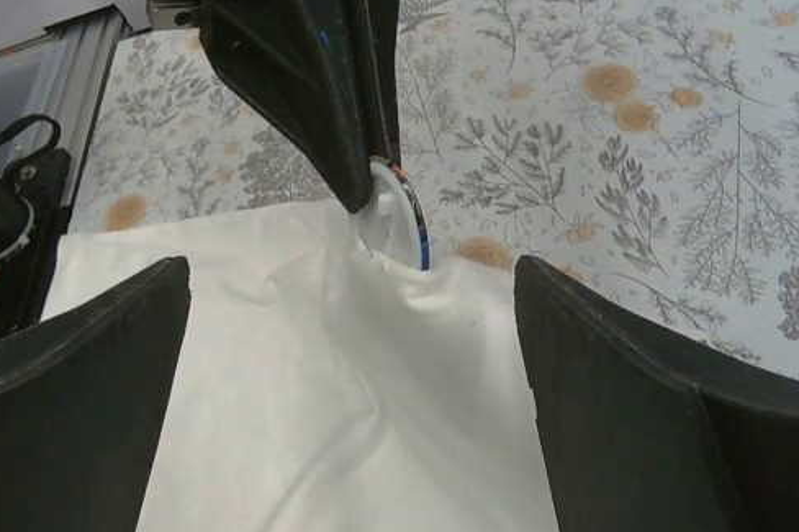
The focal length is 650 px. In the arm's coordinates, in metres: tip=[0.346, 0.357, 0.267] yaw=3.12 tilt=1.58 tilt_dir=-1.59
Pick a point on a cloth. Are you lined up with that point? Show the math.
Cloth: at (349, 432)
Going straight down, the gripper lands at: (475, 527)
Error right in the picture ≈ -0.067 m
Error up in the picture ≈ 0.055 m
Picture right, in the arm's axes = (cos(yaw), sin(yaw)) = (cos(3.12), sin(3.12)) = (-1.000, 0.022)
Picture up, in the arm's axes = (-sin(yaw), cos(yaw)) = (-0.022, -1.000)
Move = error right · picture right + error up · picture up = -0.067 · (-1.000, 0.022) + 0.055 · (-0.022, -1.000) = (0.066, -0.056) m
New position = tip + move = (0.346, 0.357) + (0.066, -0.056) = (0.412, 0.301) m
Length of the move = √(0.066² + (-0.056)²) = 0.087 m
Lined up (within 0.02 m)? 0.087 ≥ 0.02, so no
